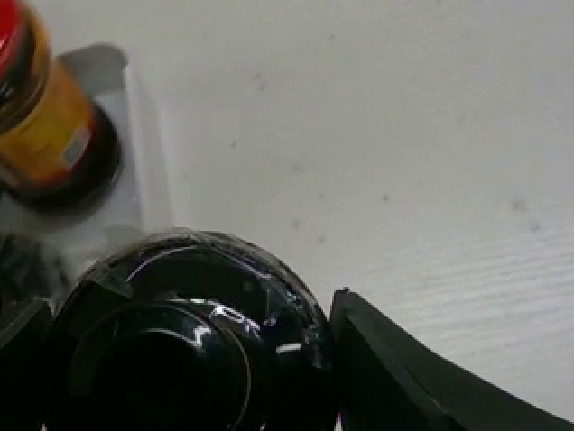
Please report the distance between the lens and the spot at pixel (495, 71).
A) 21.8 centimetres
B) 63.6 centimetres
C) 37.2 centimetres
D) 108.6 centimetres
C
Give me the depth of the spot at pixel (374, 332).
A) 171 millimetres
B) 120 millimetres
B
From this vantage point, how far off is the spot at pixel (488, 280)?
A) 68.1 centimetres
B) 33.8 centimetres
B
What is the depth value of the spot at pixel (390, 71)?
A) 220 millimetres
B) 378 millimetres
B
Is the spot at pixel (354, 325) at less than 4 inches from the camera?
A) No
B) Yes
A
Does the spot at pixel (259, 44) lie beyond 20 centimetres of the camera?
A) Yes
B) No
A
